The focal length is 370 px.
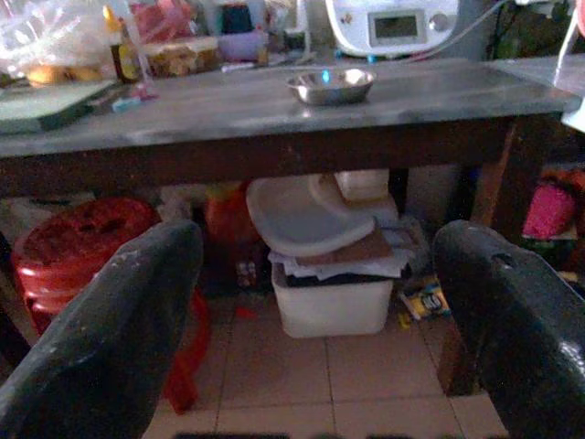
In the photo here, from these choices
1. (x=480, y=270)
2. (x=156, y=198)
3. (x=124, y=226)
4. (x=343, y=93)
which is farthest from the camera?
(x=156, y=198)

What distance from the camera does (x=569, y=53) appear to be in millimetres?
750

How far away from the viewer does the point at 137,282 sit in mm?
67

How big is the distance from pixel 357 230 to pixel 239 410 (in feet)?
1.672

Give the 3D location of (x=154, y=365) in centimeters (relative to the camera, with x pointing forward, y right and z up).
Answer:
(7.0, -2.7, -2.8)

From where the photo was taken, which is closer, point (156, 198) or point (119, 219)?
point (119, 219)

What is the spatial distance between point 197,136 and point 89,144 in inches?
5.43

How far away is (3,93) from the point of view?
2.114 feet

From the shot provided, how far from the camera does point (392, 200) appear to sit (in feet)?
3.452

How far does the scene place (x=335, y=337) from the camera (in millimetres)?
997

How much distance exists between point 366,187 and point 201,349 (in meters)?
0.602

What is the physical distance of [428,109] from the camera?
18.92 inches

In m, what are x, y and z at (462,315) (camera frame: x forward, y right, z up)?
(0.086, 0.038, -0.023)

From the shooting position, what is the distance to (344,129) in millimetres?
489

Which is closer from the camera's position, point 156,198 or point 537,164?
point 537,164

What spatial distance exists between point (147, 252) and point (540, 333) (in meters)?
0.073

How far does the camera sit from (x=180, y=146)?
1.598ft
